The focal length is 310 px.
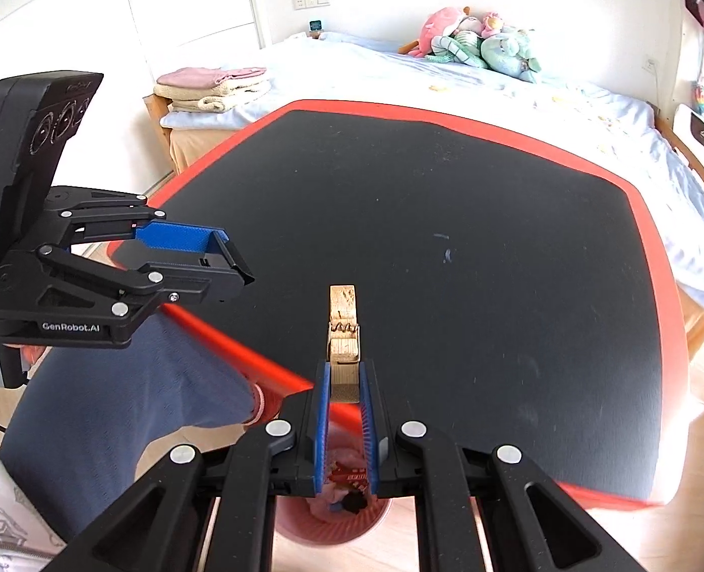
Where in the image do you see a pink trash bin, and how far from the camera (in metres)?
[332, 521], 0.471 metres

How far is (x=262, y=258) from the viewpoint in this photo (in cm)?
29.4

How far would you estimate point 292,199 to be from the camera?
1.145ft

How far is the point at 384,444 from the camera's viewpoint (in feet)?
0.23

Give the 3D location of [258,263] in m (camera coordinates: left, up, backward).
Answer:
(0.090, 0.022, -0.290)

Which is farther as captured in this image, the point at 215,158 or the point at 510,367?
the point at 215,158

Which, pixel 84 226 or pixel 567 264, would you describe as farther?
pixel 567 264

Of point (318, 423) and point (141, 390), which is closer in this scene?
point (318, 423)

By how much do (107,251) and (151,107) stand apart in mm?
854

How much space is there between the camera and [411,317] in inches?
9.43

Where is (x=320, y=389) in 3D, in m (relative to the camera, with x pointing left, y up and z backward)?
(0.010, -0.034, -0.098)

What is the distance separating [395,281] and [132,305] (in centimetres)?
20.4

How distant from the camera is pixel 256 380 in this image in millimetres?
243

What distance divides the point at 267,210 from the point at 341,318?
9.63 inches

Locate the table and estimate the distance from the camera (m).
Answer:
(443, 194), 0.336 m

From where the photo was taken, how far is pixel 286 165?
40.4 cm

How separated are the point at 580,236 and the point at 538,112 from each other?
26.72 inches

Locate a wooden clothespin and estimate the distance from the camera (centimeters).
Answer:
(343, 342), 13.0 centimeters

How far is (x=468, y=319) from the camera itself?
23.4cm

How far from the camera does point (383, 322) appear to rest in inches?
9.43
